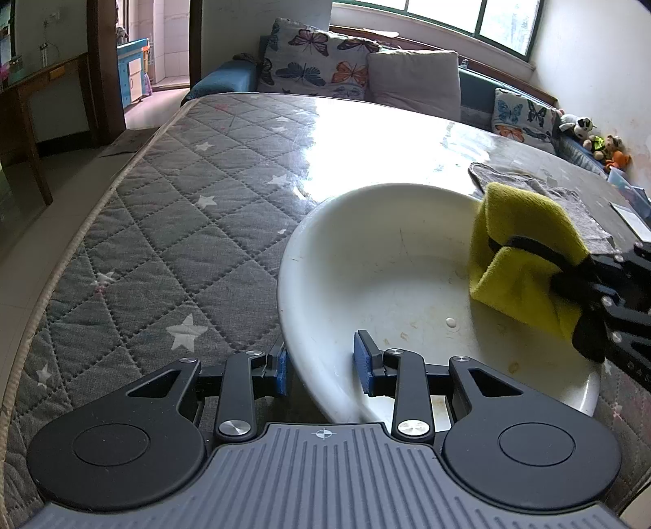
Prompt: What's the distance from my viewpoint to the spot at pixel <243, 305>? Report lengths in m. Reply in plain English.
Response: In camera coordinates, the spot at pixel <243, 305> has a depth of 0.189 m.

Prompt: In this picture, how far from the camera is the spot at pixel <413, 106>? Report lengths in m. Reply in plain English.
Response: From the look of it, the spot at pixel <413, 106> is 1.506 m from the camera.

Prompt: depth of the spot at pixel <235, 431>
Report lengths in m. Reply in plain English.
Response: The spot at pixel <235, 431> lies at roughly 0.060 m from the camera.

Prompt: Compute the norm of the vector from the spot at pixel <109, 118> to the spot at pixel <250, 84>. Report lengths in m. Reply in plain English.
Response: Between the spot at pixel <109, 118> and the spot at pixel <250, 84>, the distance is 1.275 m.

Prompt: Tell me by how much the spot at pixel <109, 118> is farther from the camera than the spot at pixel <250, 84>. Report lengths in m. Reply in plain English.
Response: The depth of the spot at pixel <109, 118> exceeds that of the spot at pixel <250, 84> by 0.362 m.

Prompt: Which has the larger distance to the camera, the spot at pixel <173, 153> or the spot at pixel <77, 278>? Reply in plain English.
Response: Of the spot at pixel <173, 153> and the spot at pixel <77, 278>, the one farther from the camera is the spot at pixel <173, 153>.

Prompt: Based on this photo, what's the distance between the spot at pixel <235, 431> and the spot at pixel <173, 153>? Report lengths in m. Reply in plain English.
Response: Between the spot at pixel <235, 431> and the spot at pixel <173, 153>, the distance is 0.354 m.

